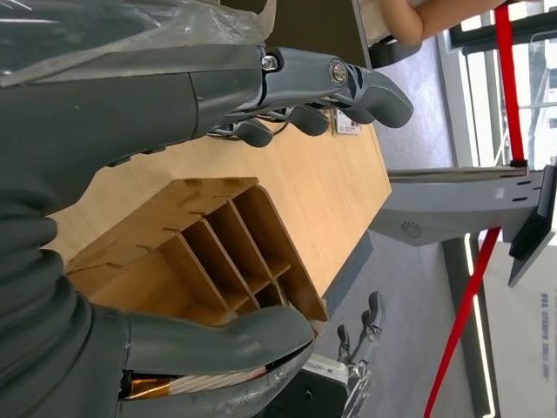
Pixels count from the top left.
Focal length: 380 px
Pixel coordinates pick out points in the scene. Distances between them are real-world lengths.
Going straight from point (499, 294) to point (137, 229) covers 2.9 m.
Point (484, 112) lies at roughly 2.7 m from the camera.
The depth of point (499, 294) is 2.6 m.
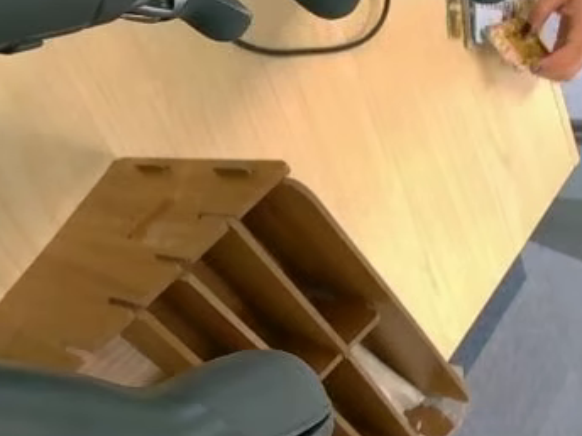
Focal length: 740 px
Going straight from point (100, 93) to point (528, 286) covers 1.7 m.
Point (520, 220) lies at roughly 0.6 m from the camera.
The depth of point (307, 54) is 0.4 m.
